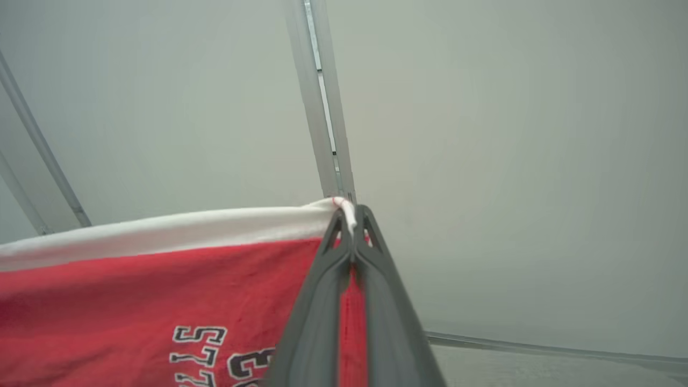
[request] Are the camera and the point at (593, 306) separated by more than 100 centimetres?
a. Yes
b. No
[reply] b. No
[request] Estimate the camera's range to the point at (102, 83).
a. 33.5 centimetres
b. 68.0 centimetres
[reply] b. 68.0 centimetres
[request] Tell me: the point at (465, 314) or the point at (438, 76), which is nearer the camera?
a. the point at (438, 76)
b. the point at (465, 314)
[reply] a. the point at (438, 76)
